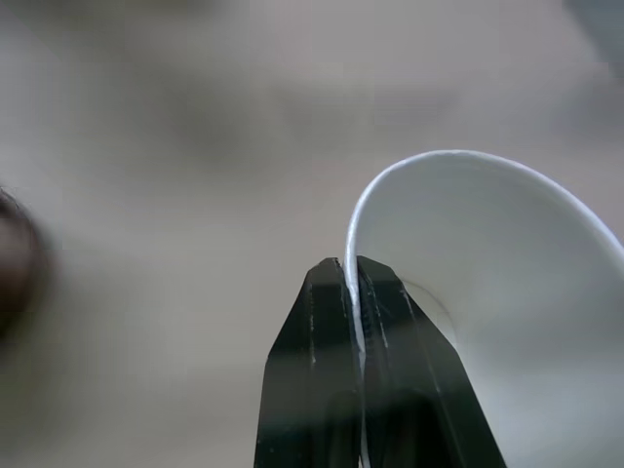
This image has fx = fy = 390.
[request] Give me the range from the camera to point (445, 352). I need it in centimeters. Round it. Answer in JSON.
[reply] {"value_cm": 6}
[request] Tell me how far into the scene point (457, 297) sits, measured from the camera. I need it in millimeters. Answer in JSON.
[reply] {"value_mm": 140}
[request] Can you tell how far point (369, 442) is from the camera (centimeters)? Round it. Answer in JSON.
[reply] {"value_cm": 6}
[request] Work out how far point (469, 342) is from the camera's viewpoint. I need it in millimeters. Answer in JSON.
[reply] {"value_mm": 138}
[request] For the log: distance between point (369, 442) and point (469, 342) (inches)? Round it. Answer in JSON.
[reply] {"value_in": 3}
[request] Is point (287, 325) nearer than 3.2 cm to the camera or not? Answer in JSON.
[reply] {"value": false}
